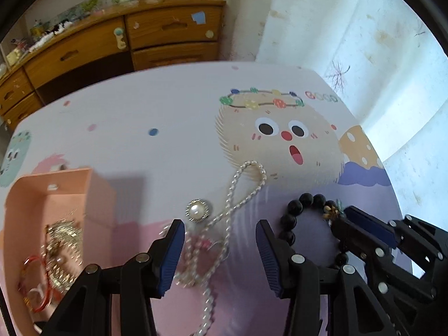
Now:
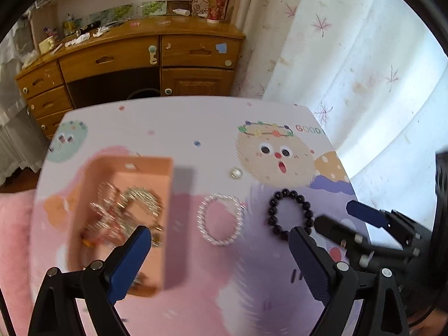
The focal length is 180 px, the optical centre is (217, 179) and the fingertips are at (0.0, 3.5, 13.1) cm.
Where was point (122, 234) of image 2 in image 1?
[53, 290]
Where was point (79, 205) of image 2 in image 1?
[5, 249]
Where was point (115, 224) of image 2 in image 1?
[48, 275]
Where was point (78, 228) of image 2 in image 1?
[13, 278]
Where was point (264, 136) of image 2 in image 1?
[262, 108]
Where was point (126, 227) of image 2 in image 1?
[57, 279]
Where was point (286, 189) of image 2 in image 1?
[306, 193]
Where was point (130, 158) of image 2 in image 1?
[51, 175]
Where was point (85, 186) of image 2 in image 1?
[8, 224]
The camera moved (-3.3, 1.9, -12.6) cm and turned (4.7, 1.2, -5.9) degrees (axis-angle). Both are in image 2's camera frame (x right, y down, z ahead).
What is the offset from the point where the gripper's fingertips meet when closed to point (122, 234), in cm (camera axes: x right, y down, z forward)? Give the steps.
Match in image 1: (53, 290)
Lens distortion: too large to triangulate
Depth by eye ≈ 20.9 cm
Right of the camera ≈ -12.9 cm
Down from the camera ≈ 7.5 cm
Offset = (right, down, depth) − fingertips = (-12.9, 7.5, 20.9) − (0.0, 3.5, 13.1) = (-12.9, 4.0, 7.8) cm
Between the fingers? no
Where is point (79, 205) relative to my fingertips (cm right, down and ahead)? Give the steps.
Match in image 1: (5, 249)
Lens distortion: too large to triangulate
Depth by eye ≈ 18.2 cm
Right of the camera ≈ -18.2 cm
Down from the camera ≈ 3.4 cm
Offset = (right, down, depth) − fingertips = (-18.2, 3.4, 18.2) − (0.0, 3.5, 13.1) = (-18.2, -0.1, 5.1) cm
Between the fingers? no
